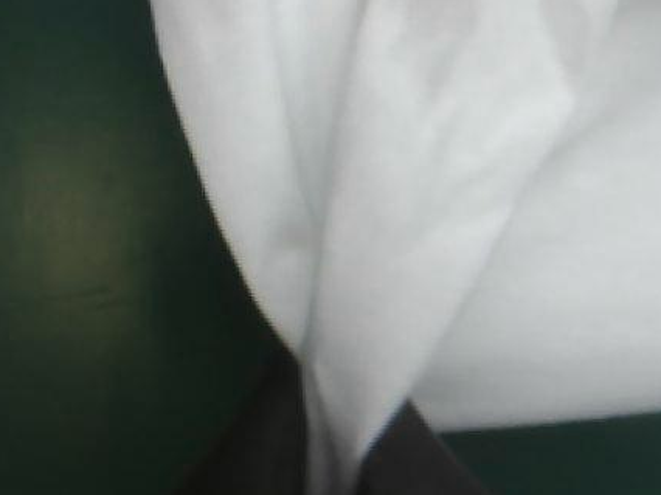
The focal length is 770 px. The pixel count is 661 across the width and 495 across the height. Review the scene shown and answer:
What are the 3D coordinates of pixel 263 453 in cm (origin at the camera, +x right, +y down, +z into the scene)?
(-0.7, 2.3, 8.7)

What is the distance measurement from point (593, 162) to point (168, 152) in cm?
7.2

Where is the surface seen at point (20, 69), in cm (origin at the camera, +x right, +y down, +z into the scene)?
(-5.4, -3.1, 13.3)

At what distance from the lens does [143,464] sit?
5.86 inches

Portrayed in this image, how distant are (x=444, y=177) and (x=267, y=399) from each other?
0.046m

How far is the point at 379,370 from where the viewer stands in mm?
108

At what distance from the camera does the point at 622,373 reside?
5.04 inches

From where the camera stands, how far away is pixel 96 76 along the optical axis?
0.132 metres

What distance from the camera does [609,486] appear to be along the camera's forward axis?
136 mm

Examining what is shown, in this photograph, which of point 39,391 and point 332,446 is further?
point 39,391

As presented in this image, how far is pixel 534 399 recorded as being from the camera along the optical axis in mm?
129

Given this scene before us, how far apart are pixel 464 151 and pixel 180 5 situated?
50 millimetres

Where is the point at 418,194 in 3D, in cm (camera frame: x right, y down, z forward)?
(1.4, -0.8, 12.1)

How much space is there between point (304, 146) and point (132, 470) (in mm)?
73

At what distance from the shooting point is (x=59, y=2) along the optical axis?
130mm

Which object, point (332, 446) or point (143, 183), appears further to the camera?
point (143, 183)

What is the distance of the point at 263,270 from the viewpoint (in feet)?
0.402

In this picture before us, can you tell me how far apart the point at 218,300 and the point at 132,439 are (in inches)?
1.28

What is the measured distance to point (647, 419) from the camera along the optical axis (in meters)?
0.134

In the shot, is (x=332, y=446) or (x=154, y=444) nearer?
(x=332, y=446)
